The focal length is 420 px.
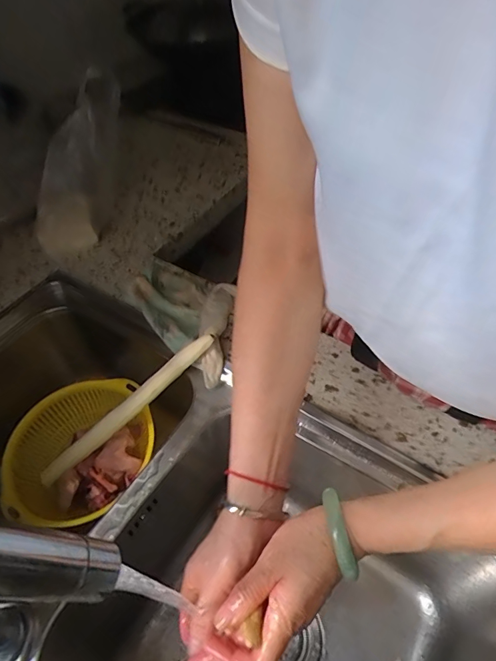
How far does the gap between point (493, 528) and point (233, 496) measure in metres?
0.186

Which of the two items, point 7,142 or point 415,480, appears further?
point 7,142

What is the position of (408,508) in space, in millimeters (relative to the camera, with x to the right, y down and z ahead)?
(116, 128, 303)

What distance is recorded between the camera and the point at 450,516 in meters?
0.284

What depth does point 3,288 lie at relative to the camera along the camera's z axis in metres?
0.658

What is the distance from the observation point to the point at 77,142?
0.608 m

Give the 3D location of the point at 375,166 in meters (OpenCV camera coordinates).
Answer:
(0.070, -0.089, 0.229)

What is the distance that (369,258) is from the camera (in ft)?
0.892

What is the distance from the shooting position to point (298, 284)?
351 mm

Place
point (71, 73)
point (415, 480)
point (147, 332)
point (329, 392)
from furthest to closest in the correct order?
point (71, 73) → point (147, 332) → point (329, 392) → point (415, 480)

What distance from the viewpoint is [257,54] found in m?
0.253

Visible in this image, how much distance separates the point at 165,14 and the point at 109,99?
0.692 metres

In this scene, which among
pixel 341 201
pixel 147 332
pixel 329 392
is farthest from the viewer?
pixel 147 332

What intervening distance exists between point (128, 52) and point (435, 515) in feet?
3.812

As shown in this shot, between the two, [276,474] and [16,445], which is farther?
[16,445]

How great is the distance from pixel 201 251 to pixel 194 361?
1.514 ft

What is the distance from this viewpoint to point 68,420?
2.204 ft

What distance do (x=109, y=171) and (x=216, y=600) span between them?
0.626 m

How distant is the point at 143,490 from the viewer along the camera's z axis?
0.455 m

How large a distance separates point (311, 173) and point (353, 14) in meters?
0.107

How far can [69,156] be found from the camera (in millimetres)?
611

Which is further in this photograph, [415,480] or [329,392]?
[329,392]

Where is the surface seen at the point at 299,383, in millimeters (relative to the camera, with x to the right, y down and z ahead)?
(44, 46, 363)
